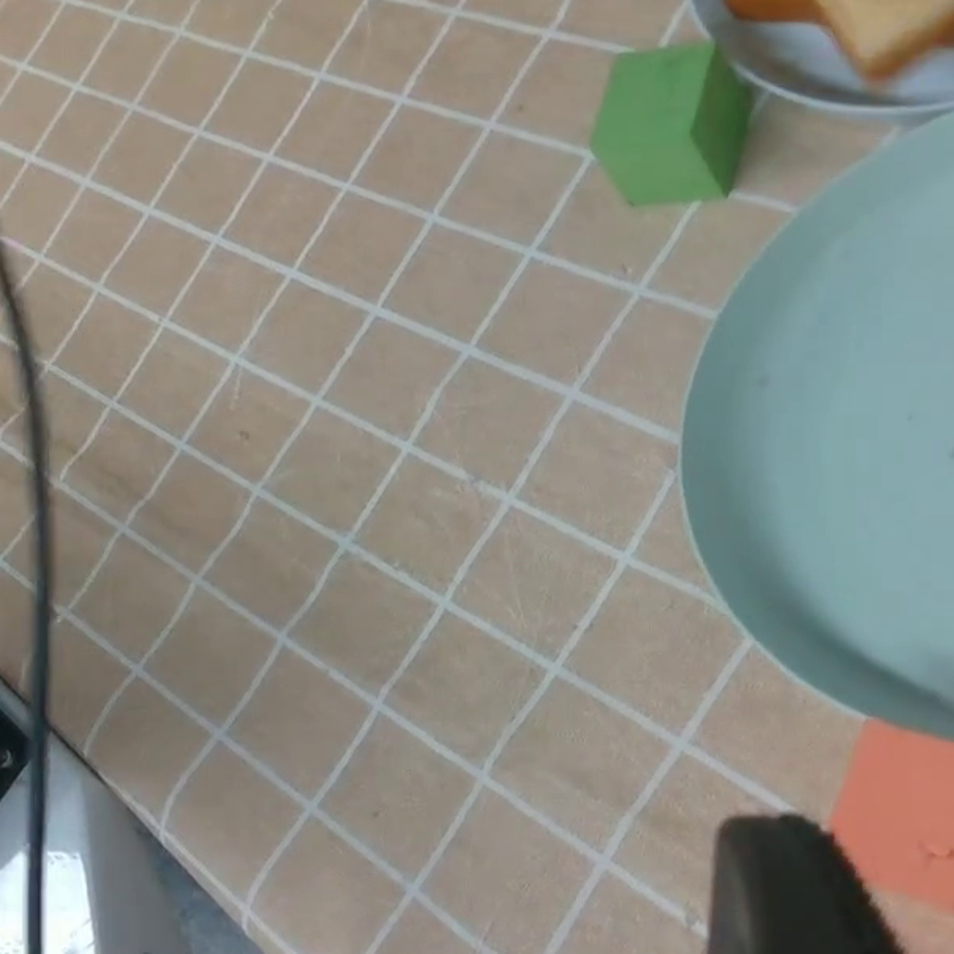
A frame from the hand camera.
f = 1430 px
**Would cropping away the right half of the photo leave the green block seen at (x=679, y=100) in it?**
no

**After a horizontal flip of the image, would the orange-red block seen at (x=938, y=803) sit on the right side of the green block seen at (x=679, y=100)?**
no

**Seen through the front of a slide of this image, which side holds the orange-red block seen at (x=938, y=803), right or left?**
right

**If objects were handed over in order from the top of the image to the bottom, which of the orange-red block seen at (x=938, y=803) or the green block seen at (x=679, y=100) would be handed over first?**
the green block

